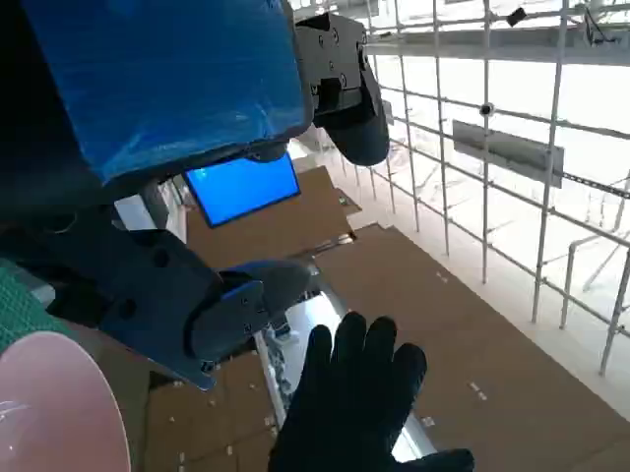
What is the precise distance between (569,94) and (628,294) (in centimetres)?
139.0

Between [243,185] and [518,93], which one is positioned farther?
[518,93]

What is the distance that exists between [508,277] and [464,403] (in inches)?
60.96

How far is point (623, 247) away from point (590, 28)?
1.413m

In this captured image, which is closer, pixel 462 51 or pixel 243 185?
pixel 243 185

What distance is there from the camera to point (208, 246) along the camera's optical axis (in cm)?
298.1

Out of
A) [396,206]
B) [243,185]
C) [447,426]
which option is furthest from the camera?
[396,206]

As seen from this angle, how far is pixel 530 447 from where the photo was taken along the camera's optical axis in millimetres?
1902

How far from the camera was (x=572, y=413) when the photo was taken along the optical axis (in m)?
2.010

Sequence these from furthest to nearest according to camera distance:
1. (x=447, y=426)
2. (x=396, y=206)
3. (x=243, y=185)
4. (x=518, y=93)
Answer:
(x=396, y=206), (x=518, y=93), (x=447, y=426), (x=243, y=185)

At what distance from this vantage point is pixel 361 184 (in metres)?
5.191

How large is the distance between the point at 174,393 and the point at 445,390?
5.692 ft

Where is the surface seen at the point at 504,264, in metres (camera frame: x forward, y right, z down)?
(3.450, 1.713, 0.230)

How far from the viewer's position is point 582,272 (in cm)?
281.7

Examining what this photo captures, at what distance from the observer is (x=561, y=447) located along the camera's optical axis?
188.1cm

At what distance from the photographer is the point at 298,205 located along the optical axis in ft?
10.264

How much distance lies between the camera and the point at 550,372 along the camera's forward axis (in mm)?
2227

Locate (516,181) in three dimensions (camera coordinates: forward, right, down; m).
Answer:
(3.170, 1.673, -0.472)

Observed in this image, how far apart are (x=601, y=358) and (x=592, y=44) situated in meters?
1.963

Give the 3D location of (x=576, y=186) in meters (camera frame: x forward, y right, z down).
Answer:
(2.694, 1.850, -0.368)

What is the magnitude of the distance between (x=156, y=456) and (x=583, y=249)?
124.80 inches

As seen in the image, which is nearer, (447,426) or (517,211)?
(447,426)

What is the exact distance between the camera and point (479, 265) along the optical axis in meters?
3.499
